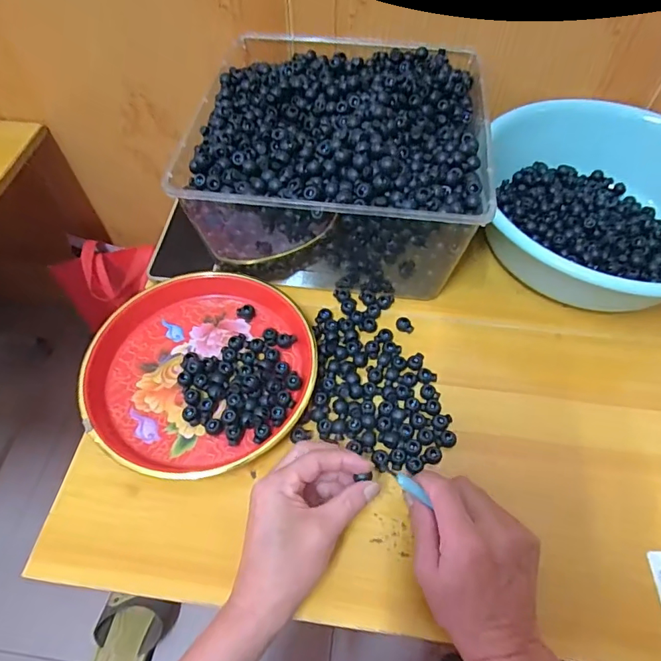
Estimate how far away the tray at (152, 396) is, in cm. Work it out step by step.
Opposite edges: (79, 374), (317, 374)
Actual size ≈ 23.9 cm
Size in the image = 317 - 79 = 238 px
Focal length ≈ 470 px
Distance = focal length * actual size / size in the image = 470 * 23.9 / 238 = 47.2 cm
